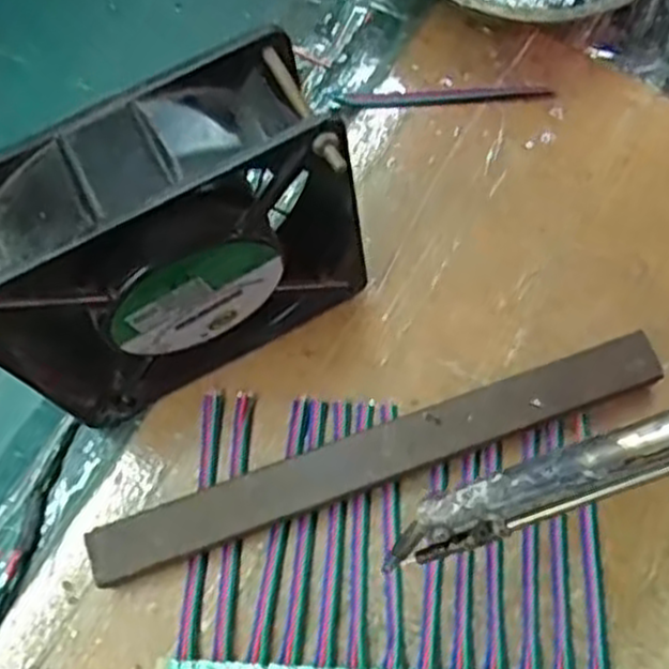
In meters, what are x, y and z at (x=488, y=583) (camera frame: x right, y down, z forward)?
(0.056, 0.091, 0.313)

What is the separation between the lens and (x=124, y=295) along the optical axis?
25.9cm

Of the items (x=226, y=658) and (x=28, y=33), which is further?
(x=28, y=33)

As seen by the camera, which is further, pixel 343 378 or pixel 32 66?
pixel 32 66

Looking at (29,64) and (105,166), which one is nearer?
(105,166)

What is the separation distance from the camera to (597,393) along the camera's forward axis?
319 millimetres

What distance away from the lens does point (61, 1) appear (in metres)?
0.397

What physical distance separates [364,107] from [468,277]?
3.54 inches

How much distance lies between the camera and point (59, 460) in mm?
331

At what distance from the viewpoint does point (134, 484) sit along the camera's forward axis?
12.77 inches

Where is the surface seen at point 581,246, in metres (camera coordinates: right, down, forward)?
(0.104, -0.037, 0.356)

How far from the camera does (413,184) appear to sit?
360mm

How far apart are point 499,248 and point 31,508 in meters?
0.209

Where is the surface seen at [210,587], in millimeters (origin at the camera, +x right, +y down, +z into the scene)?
(-45, 92, 313)

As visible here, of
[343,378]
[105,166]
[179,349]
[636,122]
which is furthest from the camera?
[636,122]

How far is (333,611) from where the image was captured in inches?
12.22

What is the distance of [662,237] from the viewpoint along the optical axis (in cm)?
35.5

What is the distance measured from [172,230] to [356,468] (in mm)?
111

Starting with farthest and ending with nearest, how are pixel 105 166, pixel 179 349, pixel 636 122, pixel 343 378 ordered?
pixel 636 122 → pixel 343 378 → pixel 179 349 → pixel 105 166

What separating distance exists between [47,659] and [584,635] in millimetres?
191

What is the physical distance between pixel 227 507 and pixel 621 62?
260 mm

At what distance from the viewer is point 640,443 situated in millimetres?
233

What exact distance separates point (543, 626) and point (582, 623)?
1.4cm
